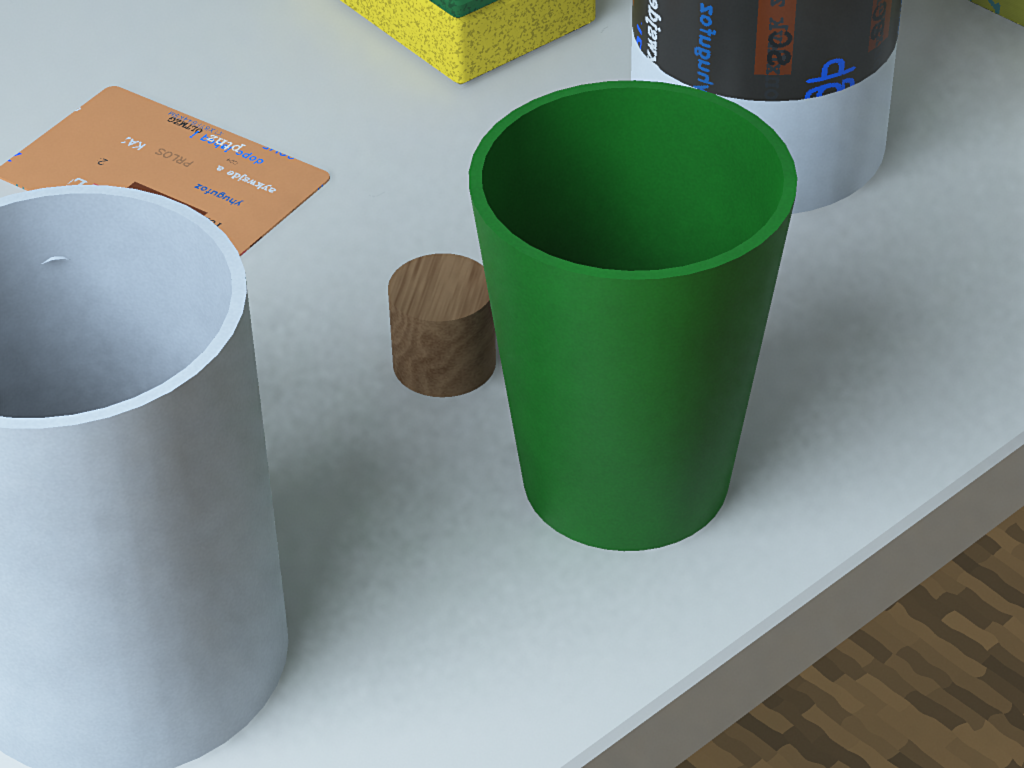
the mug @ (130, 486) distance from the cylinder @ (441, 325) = 6 inches
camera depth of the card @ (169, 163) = 28 inches
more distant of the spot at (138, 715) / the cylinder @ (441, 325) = The cylinder @ (441, 325)
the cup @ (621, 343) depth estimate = 21 inches
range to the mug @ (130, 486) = 19 inches
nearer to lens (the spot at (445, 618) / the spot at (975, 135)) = The spot at (445, 618)
